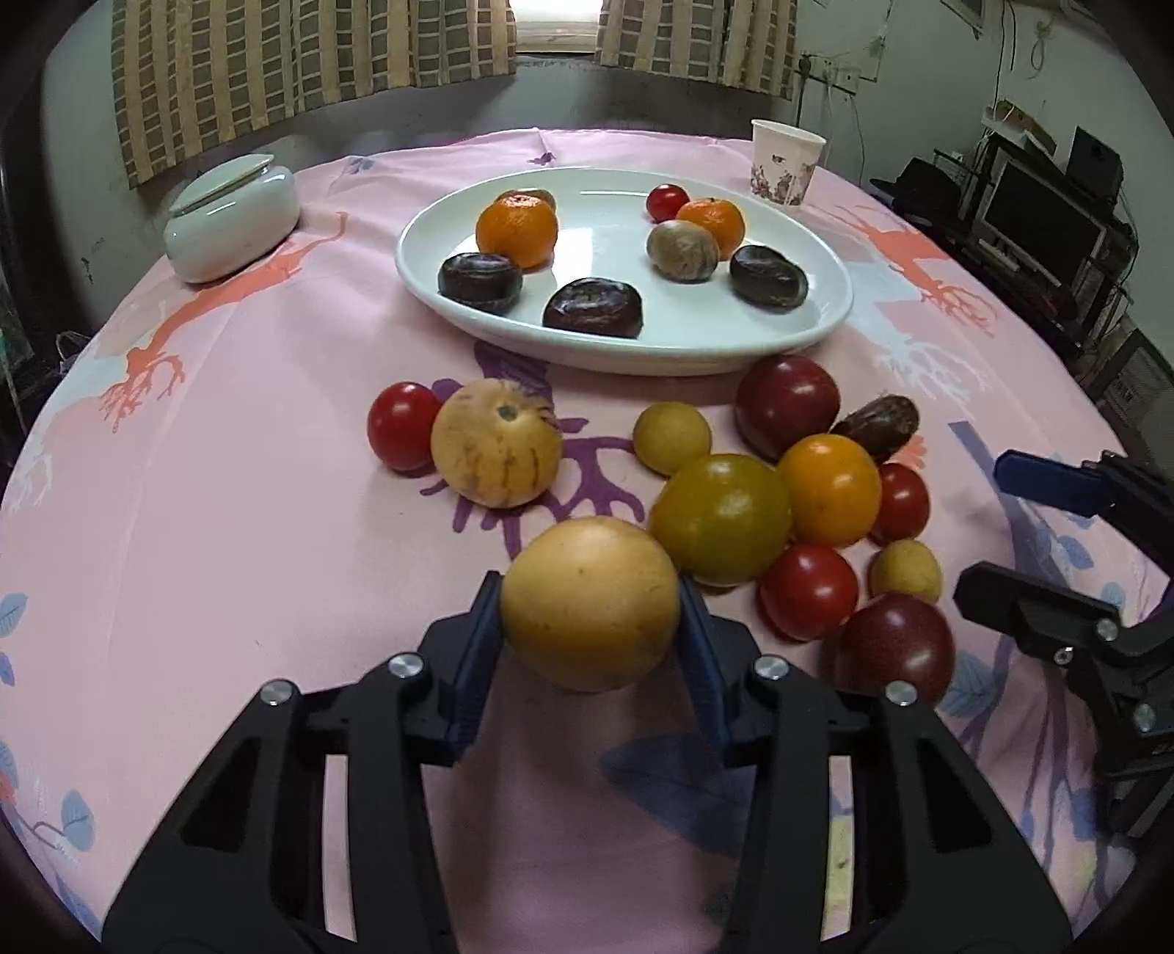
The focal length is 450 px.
Operator: how wide would u say the tan round fruit is
Robot: approximately 1.7 inches
Operator: nearer the camera? the tan round fruit or the pink tablecloth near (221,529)
Robot: the tan round fruit
Operator: Compute the depth of the green-yellow tomato in camera coordinates.
Robot: approximately 4.5 inches
